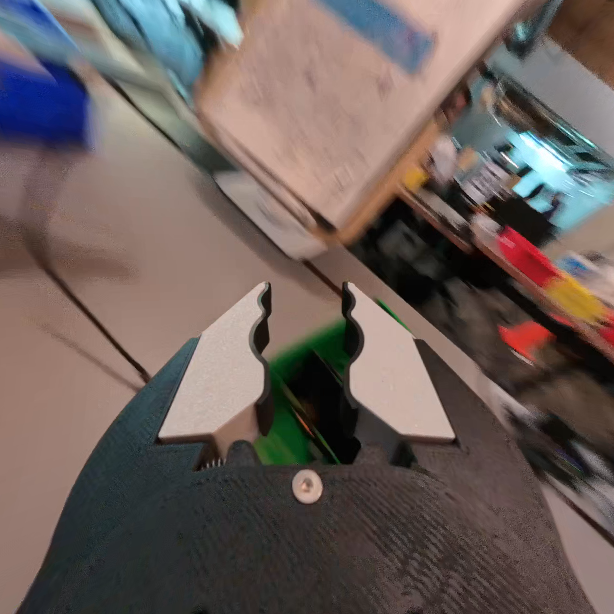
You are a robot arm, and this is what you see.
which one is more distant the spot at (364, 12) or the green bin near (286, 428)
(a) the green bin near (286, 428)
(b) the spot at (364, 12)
(b)
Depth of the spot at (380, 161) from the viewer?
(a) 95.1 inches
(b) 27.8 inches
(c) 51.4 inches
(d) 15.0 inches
(d)
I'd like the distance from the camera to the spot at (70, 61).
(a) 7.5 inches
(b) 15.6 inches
(a)
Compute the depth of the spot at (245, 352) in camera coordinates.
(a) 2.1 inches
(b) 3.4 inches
(b)
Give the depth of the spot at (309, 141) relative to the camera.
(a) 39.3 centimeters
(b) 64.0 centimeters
(a)
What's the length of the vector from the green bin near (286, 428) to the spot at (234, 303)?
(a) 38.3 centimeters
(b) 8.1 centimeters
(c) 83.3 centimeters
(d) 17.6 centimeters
(d)
